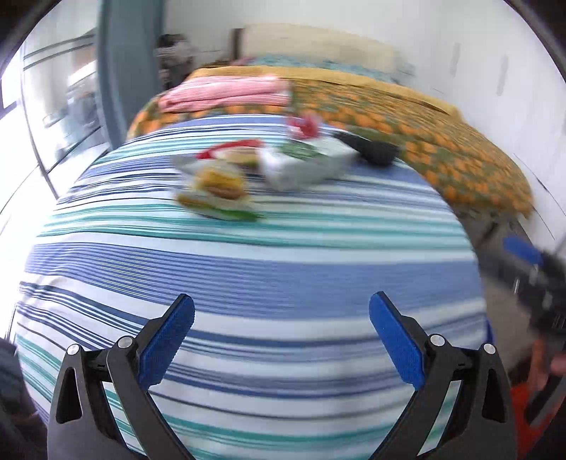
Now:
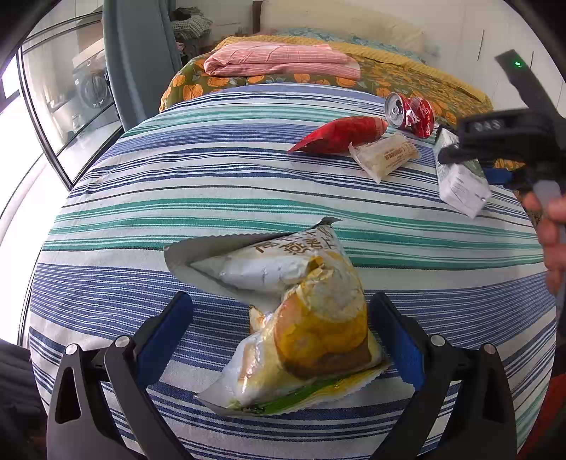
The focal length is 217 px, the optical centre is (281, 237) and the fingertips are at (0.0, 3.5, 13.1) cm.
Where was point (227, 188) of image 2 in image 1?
[139, 199]
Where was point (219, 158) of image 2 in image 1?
[143, 180]
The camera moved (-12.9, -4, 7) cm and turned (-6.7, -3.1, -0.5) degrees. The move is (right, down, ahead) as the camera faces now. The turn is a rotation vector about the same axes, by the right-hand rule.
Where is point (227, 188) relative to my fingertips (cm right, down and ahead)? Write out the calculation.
In image 1: (139, 199)
Lens distortion: too large to triangulate
Depth by eye ≈ 16.5 cm
Right of the camera ≈ -4.3 cm
Down from the camera ≈ -3.9 cm
From the fingertips = (right, down, depth) - fingertips = (-4.3, -3.9, 16.5) - (0.0, 3.5, 13.1) = (-4.3, -7.4, 3.4) cm
Would the fingertips close on that exact spot? no
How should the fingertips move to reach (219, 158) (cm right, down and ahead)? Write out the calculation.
In image 1: (143, 180)
Lens distortion: too large to triangulate
Depth by eye ≈ 18.9 cm
Right of the camera ≈ -5.9 cm
Down from the camera ≈ -7.4 cm
From the fingertips = (right, down, depth) - fingertips = (-5.9, -7.4, 18.9) - (0.0, 3.5, 13.1) = (-5.9, -10.9, 5.8) cm
Would the fingertips close on that exact spot? no
